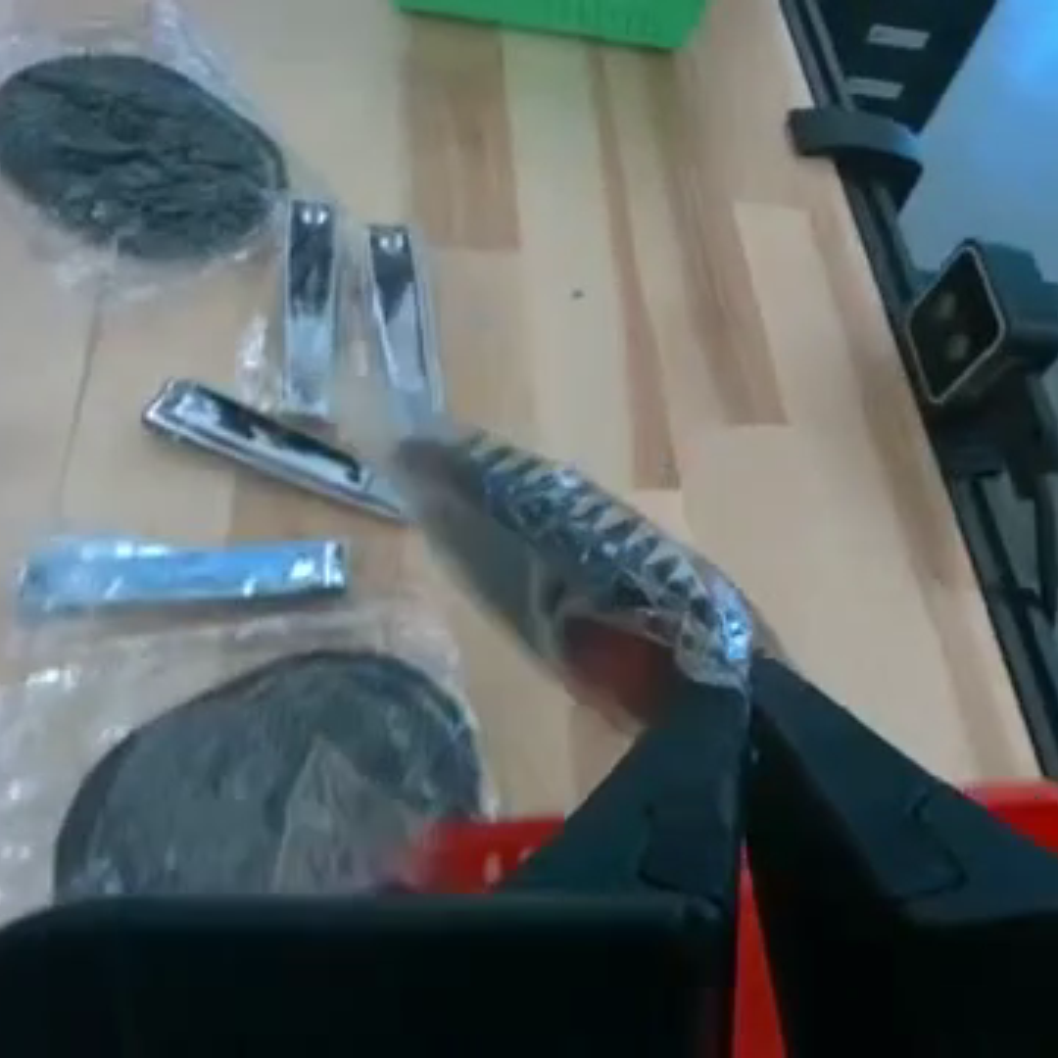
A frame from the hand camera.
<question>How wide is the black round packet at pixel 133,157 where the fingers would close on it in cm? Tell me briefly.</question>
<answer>The width of the black round packet at pixel 133,157 is 10.2 centimetres.</answer>
